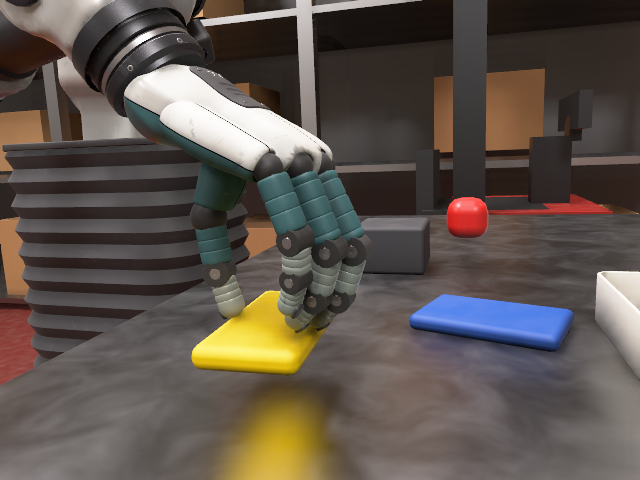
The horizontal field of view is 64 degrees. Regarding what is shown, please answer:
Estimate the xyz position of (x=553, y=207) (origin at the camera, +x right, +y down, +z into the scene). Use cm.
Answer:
(79.3, -11.0, 175.4)

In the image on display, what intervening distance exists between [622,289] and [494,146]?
2616mm

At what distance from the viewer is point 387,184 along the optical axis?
362.3cm

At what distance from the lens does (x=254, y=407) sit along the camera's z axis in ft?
1.050

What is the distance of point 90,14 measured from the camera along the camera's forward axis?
26.0cm

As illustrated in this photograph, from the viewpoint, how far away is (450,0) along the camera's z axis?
2474mm

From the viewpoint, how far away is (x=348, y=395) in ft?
1.085

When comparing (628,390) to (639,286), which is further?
(639,286)

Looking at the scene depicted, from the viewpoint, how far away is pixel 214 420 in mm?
306

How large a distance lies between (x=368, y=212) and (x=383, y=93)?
2.708ft

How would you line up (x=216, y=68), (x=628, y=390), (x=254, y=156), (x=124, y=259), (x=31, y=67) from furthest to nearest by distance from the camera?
1. (x=216, y=68)
2. (x=124, y=259)
3. (x=31, y=67)
4. (x=628, y=390)
5. (x=254, y=156)

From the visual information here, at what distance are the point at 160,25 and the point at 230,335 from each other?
169 millimetres

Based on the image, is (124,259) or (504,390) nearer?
(504,390)

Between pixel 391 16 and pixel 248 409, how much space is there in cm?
275.9

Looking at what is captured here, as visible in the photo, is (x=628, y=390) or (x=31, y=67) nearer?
(x=628, y=390)

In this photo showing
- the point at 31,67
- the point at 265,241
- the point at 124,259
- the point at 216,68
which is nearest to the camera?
the point at 31,67

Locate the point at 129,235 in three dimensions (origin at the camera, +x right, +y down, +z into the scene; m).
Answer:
(-0.312, -0.007, 0.846)

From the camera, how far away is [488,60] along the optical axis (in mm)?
3313

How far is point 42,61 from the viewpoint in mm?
403

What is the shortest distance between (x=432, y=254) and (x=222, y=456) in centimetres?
54.5

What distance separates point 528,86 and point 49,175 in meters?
2.588

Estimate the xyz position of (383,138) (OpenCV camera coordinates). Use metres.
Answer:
(0.440, -0.703, 3.577)

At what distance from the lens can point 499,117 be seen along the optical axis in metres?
2.854
